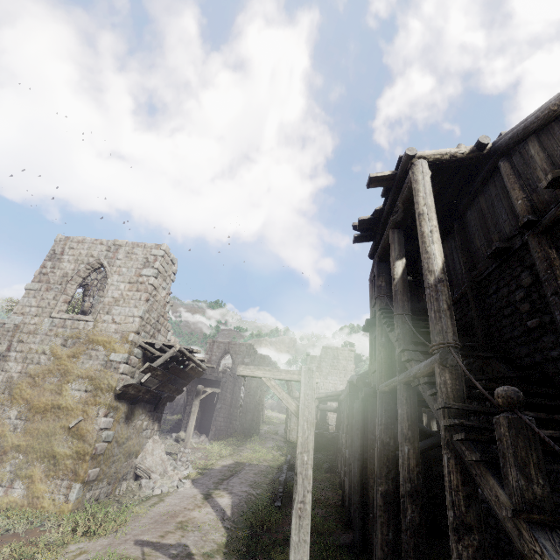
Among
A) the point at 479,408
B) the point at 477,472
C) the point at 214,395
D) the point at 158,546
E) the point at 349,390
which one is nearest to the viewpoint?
the point at 477,472

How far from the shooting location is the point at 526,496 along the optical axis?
112 inches

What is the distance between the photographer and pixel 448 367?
480 centimetres

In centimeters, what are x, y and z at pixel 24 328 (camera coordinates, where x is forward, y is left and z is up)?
(1265, 1156, -219)

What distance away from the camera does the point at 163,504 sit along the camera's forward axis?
11.0 m

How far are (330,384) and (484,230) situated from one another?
97.1 feet

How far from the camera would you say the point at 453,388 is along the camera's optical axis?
4.63m

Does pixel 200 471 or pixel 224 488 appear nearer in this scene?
pixel 224 488

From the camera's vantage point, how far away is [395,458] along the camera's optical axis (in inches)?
323

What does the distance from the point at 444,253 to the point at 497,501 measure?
28.0 ft

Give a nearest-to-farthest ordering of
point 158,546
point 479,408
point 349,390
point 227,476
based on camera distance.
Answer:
point 479,408 < point 158,546 < point 349,390 < point 227,476

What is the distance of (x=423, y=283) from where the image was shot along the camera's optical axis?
10.7 m

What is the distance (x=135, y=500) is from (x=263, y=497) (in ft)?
18.7

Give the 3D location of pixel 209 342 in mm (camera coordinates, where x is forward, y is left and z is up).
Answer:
(37125, 9339, -8295)

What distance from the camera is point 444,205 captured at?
30.5ft

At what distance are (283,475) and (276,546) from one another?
6.05 m

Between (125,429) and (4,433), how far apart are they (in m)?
4.11

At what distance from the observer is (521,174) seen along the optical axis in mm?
6488

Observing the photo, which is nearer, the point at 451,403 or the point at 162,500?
the point at 451,403

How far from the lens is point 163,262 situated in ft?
47.7

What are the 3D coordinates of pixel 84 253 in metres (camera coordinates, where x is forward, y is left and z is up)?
(14.54, 10.15, 1.39)

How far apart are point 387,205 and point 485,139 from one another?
290 cm

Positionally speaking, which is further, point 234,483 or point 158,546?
point 234,483
